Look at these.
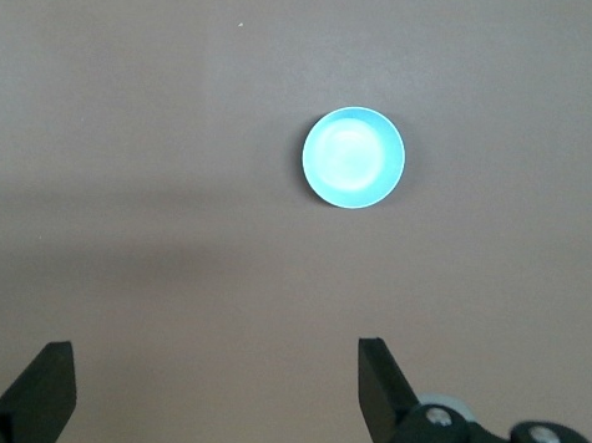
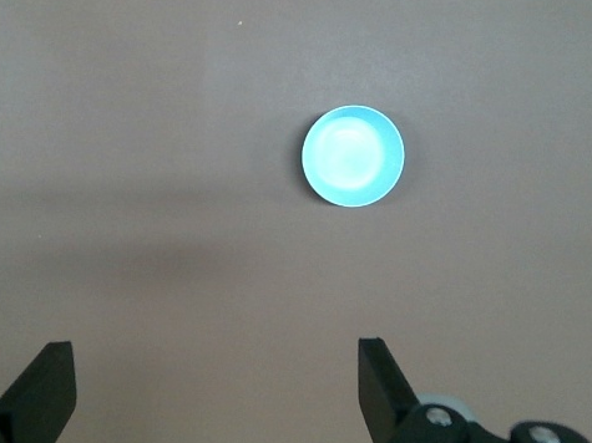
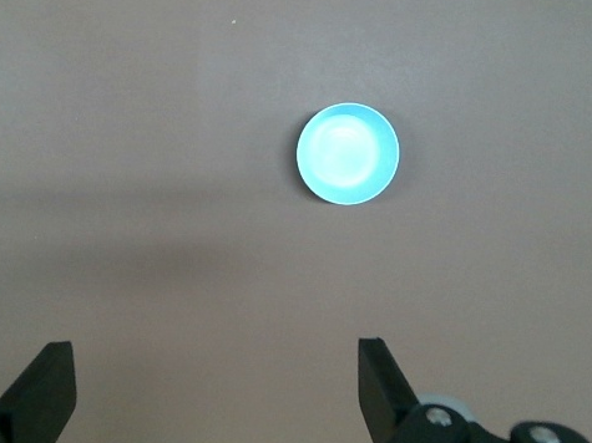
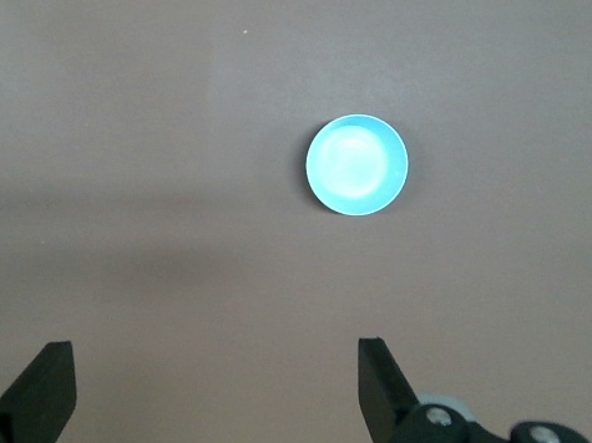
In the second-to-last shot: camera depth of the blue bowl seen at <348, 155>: 608 mm
